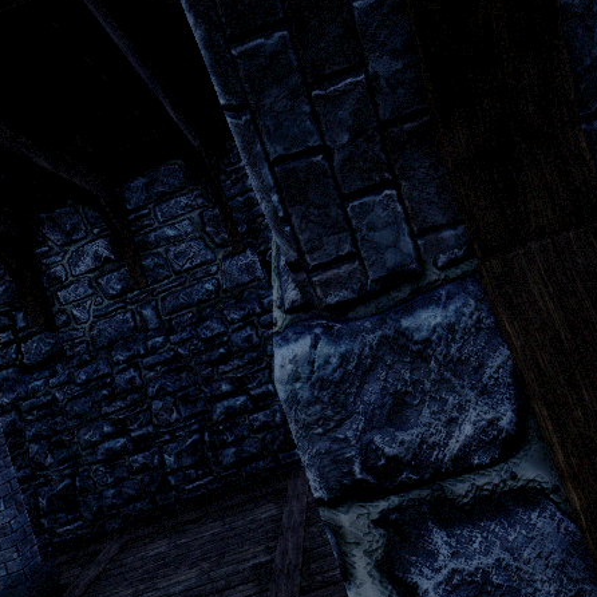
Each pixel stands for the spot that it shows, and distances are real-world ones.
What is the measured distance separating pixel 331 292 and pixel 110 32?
415 centimetres

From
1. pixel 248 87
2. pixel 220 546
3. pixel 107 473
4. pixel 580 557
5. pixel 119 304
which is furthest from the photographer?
pixel 119 304

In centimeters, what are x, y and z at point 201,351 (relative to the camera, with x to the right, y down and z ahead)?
(-171, 92, 752)

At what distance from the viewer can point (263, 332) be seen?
7.44 metres

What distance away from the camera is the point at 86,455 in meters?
7.45

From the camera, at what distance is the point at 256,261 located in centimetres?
785

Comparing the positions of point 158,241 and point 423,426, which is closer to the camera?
point 423,426

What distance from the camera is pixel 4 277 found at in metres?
8.21

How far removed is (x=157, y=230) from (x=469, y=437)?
24.9 feet

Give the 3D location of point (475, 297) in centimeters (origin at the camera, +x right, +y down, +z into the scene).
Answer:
(53, 0, 129)

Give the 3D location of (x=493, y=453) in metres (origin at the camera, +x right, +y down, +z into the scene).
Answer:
(0.57, 0.45, 1.27)

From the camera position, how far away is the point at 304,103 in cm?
120

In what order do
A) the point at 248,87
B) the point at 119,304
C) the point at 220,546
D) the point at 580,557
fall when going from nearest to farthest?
the point at 248,87 < the point at 580,557 < the point at 220,546 < the point at 119,304

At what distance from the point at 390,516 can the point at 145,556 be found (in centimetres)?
593

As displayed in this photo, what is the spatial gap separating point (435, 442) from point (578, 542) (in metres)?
0.48

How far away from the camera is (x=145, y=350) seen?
764 centimetres

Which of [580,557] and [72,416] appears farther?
[72,416]

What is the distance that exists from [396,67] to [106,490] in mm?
8133

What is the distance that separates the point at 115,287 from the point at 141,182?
6.66 feet

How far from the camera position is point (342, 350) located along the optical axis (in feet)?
4.28

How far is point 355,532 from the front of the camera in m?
1.31

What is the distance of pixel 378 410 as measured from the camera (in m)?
1.29

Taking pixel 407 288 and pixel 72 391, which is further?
pixel 72 391
